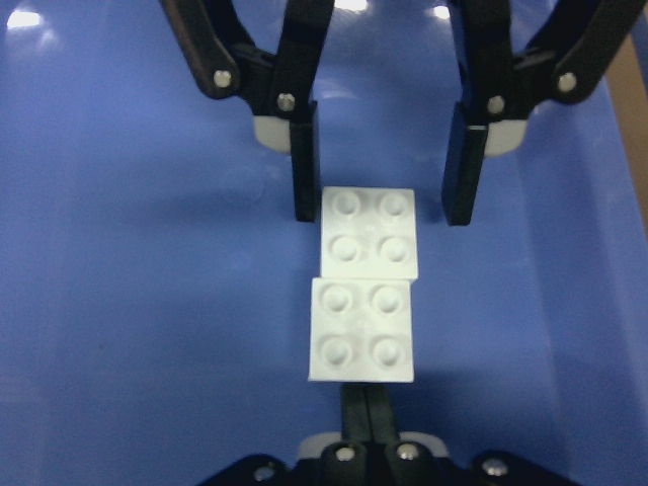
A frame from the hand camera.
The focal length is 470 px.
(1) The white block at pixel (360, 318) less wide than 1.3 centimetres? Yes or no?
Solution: no
